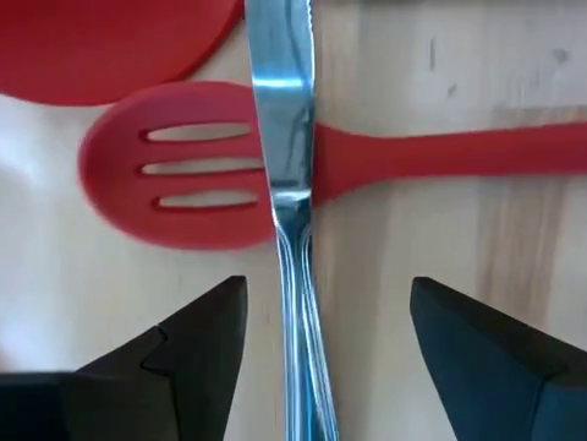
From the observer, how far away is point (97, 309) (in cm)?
16.2

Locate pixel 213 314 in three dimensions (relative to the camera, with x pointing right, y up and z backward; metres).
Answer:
(-0.016, -0.019, -0.080)

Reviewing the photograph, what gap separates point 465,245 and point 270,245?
68 millimetres

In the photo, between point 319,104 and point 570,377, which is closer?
point 570,377

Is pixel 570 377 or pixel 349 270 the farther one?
pixel 349 270

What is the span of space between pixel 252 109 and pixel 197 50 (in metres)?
0.032

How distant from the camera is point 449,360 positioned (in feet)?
0.280

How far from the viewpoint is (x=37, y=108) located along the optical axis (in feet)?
0.522

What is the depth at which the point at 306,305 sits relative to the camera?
13.9cm

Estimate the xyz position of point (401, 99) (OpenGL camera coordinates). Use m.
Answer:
(0.037, 0.041, -0.134)

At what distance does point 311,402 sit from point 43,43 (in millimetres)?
147

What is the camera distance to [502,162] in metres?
0.118

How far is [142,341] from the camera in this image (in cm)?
6.9

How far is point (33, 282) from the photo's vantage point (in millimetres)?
166

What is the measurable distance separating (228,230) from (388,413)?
0.089 metres

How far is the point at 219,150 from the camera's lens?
0.446 feet

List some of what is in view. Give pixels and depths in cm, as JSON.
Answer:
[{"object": "metal knife", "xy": [281, 147], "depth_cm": 11.8}, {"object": "red slotted spatula", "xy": [175, 165], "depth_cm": 14.3}]

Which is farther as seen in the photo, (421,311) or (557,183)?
(557,183)
